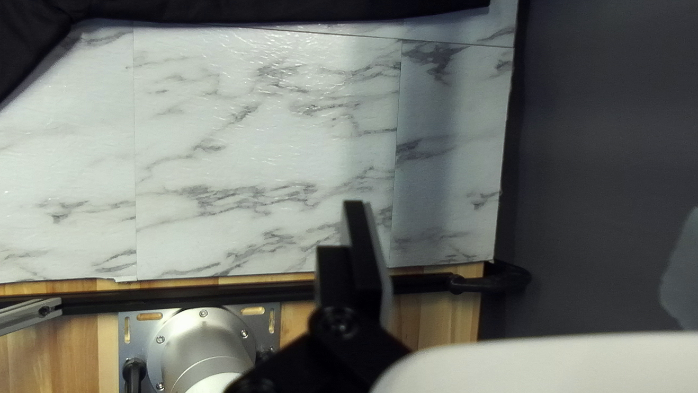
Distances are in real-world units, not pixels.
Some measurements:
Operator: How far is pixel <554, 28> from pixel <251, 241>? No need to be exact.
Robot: 44 centimetres
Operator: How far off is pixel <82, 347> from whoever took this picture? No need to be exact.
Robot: 58 centimetres
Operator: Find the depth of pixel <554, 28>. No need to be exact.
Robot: 71 centimetres
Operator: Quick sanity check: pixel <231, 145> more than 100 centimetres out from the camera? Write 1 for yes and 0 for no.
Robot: 0
